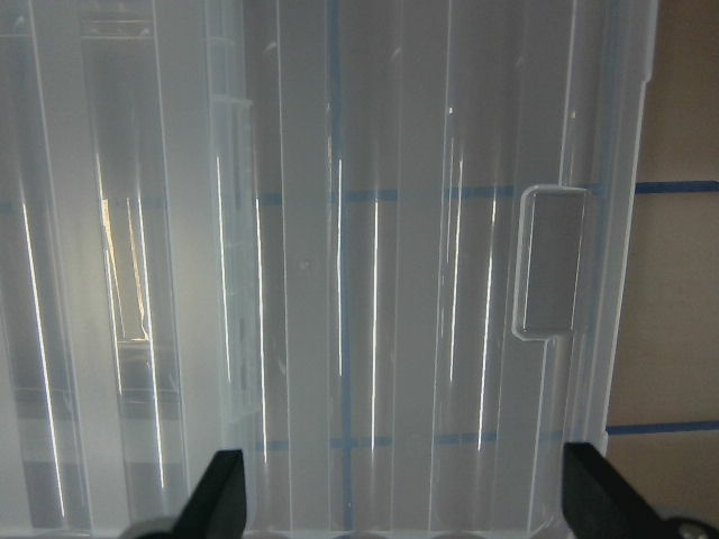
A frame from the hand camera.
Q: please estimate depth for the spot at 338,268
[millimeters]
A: Close to 468 mm.
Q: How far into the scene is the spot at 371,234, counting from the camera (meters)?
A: I'd say 0.463 m.
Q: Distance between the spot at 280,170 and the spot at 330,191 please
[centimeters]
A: Close to 4.7 cm.
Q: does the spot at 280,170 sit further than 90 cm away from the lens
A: nope
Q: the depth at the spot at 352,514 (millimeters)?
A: 525 mm.
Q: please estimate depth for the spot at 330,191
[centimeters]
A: Somewhere near 45.3 cm.
